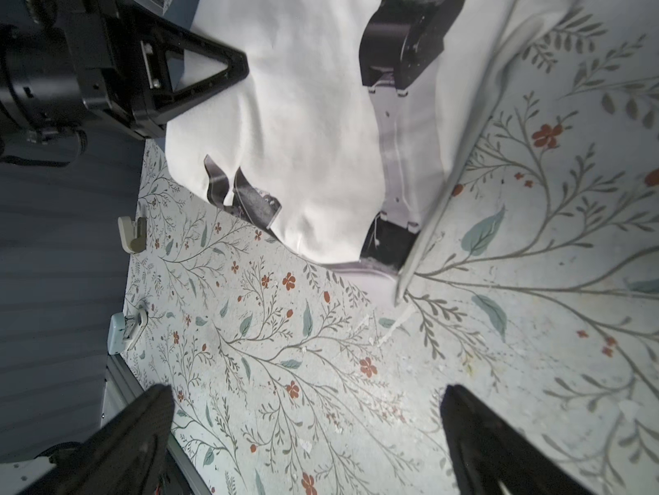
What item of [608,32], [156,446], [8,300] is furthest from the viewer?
[8,300]

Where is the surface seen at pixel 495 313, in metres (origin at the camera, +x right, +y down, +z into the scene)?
(0.098, 0.037, 0.174)

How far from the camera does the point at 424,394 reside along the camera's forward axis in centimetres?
19.6

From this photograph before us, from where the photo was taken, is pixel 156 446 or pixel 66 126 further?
pixel 66 126

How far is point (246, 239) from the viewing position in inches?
12.60

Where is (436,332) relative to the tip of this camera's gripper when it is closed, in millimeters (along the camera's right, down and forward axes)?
(79, 5, 98)

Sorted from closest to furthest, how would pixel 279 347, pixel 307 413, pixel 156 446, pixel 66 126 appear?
pixel 156 446
pixel 66 126
pixel 307 413
pixel 279 347

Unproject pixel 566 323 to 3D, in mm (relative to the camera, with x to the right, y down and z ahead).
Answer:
(123, 37, 156)

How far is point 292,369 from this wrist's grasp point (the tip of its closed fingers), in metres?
0.185

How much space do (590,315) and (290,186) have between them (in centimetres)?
19.2

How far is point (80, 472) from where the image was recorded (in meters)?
0.057

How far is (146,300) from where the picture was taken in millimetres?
486

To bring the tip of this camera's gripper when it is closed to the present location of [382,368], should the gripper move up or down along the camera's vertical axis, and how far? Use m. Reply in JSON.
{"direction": "down", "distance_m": 0.037}

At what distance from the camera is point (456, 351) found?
0.186 m

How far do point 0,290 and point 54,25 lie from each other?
546 millimetres

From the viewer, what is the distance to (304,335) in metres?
0.260

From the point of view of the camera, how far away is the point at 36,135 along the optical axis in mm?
171

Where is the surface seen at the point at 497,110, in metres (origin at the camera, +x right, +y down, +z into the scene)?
(0.103, -0.080, 0.178)

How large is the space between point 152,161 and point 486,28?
54.3cm

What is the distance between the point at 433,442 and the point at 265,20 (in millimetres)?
303

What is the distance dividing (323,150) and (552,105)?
13.7 centimetres

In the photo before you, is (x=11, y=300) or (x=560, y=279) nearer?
(x=560, y=279)

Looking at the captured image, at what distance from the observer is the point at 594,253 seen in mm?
151

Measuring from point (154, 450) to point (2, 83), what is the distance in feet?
0.708

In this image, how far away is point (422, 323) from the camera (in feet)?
0.651

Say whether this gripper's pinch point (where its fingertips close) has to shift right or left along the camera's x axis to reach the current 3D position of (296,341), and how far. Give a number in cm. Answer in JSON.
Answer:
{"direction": "left", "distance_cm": 2.4}

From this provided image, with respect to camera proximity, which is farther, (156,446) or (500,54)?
(500,54)
